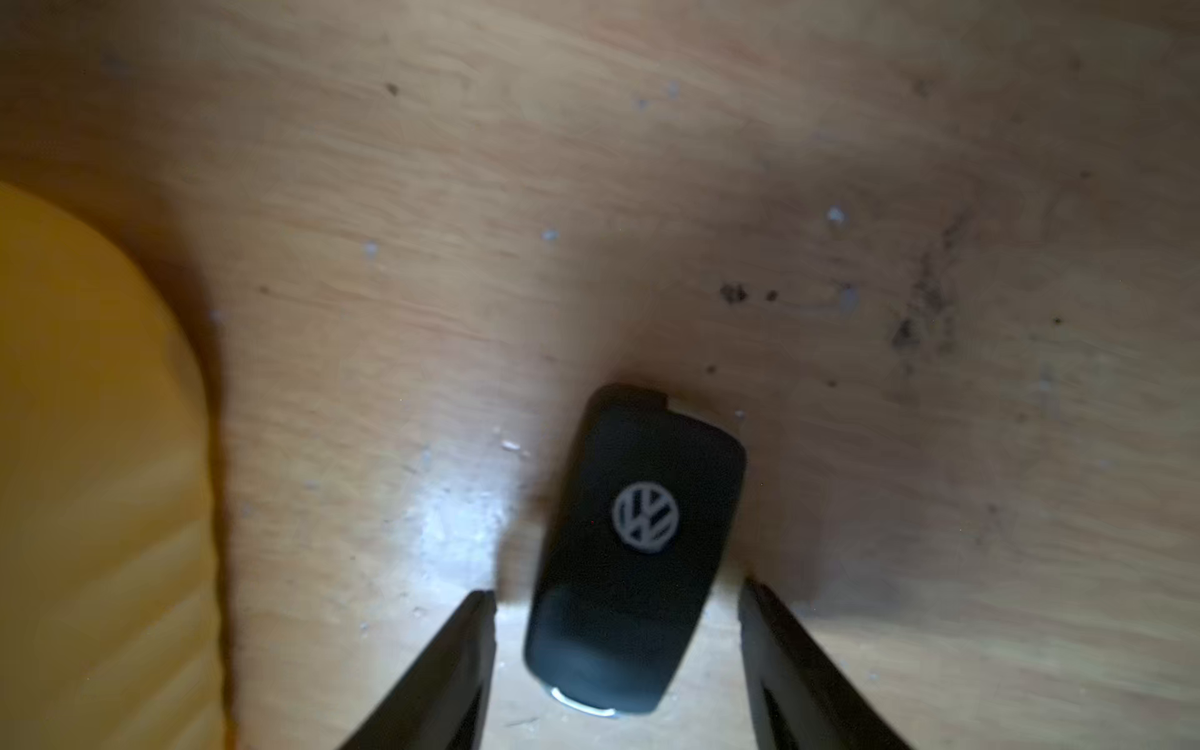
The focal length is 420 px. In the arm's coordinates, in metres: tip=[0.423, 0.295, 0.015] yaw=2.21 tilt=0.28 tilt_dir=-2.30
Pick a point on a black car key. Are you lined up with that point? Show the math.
Black car key: pixel (640, 539)
Going straight down, the gripper lands at: (609, 610)
Gap right in the picture ~ 0.006 m
Gap up in the picture ~ 0.025 m
Picture right, in the arm's axes = (cos(yaw), sin(yaw)) = (cos(2.21), sin(2.21)) = (-0.597, 0.803)
Picture up, in the arm's axes = (-sin(yaw), cos(yaw)) = (-0.803, -0.597)
Move = gap right * picture right + gap up * picture up = 0.006 * (-0.597, 0.803) + 0.025 * (-0.803, -0.597) = (-0.024, -0.010) m
Goal = tip + move = (0.423, 0.295) + (-0.024, -0.010) = (0.399, 0.285) m
Length of the move = sqrt((-0.024)**2 + (-0.010)**2) = 0.026 m
Lined up (within 0.02 m)? 0.026 >= 0.02, so no
